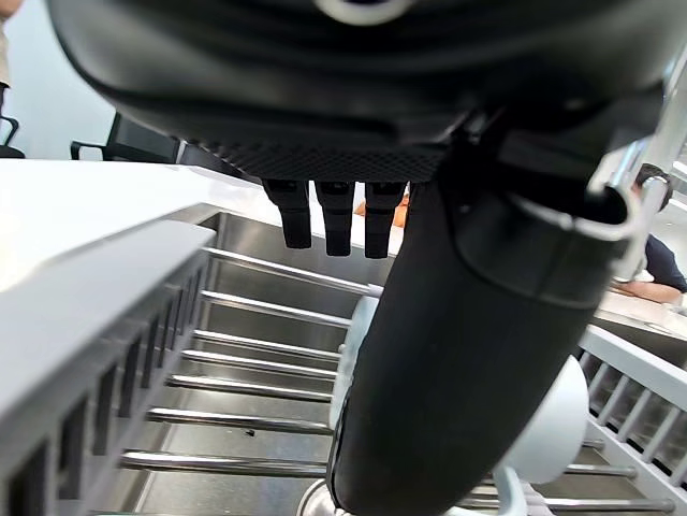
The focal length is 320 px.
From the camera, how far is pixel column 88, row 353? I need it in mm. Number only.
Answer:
87
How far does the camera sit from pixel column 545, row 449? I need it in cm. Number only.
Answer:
16.2
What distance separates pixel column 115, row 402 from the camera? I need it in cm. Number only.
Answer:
11.4
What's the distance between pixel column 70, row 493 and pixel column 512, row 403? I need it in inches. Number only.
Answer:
5.2
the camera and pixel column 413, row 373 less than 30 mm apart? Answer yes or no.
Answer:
No
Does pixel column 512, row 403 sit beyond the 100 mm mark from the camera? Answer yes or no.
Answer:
No
